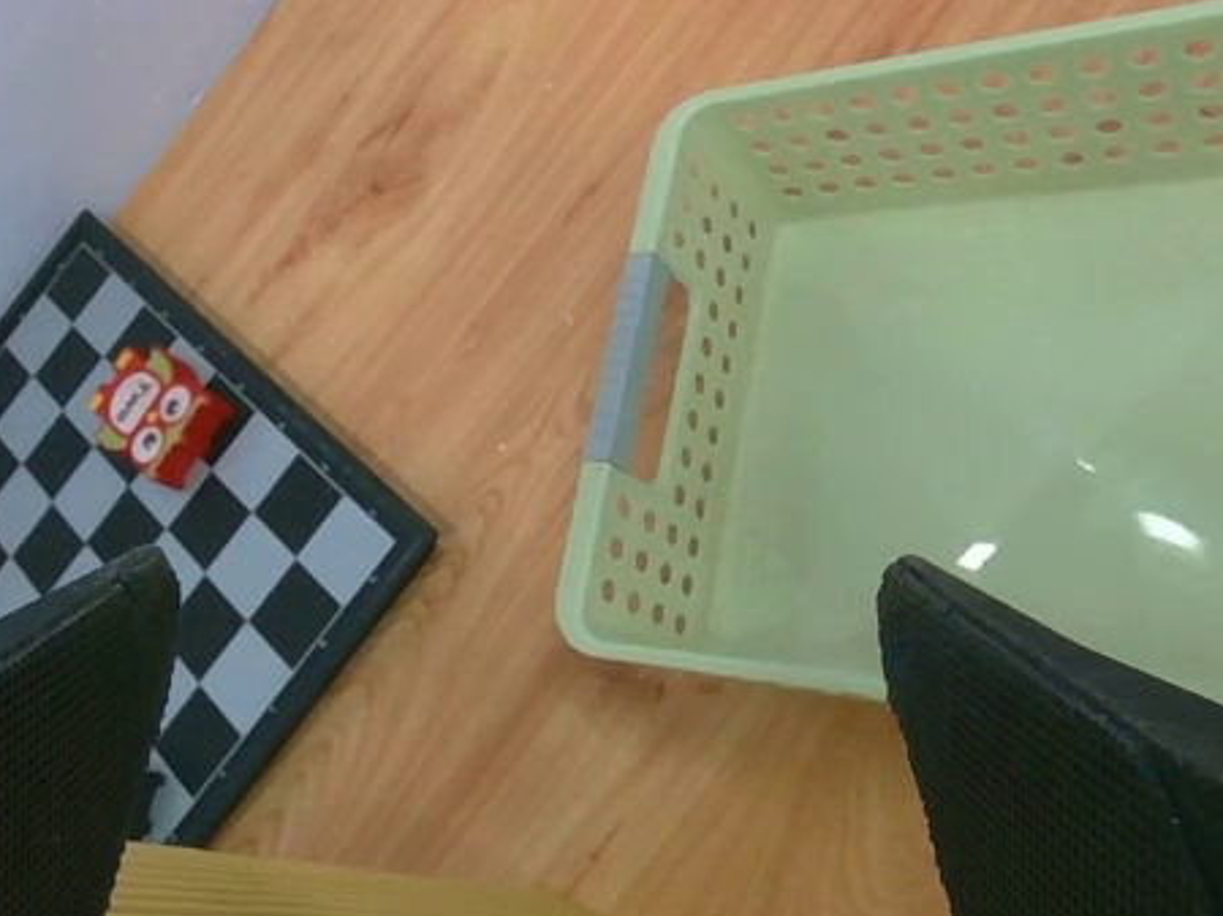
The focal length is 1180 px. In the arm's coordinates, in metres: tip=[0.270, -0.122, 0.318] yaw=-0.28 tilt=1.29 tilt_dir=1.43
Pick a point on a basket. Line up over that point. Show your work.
Basket: at (1112, 303)
Going straight down, the gripper lands at: (927, 784)
Error right in the picture ≈ 0.083 m
Error up in the picture ≈ 0.161 m
Picture right, in the arm's axes = (cos(yaw), sin(yaw)) = (cos(-0.28), sin(-0.28)) = (0.961, -0.276)
Picture up, in the arm's axes = (-sin(yaw), cos(yaw)) = (0.276, 0.961)
Move = error right · picture right + error up · picture up = 0.083 · (0.961, -0.276) + 0.161 · (0.276, 0.961) = (0.124, 0.132) m
New position = tip + move = (0.270, -0.122) + (0.124, 0.132) = (0.394, 0.010) m
Length of the move = √(0.124² + 0.132²) = 0.181 m
Lined up to begin with (within 0.02 m)? 0.181 ≥ 0.02, so no
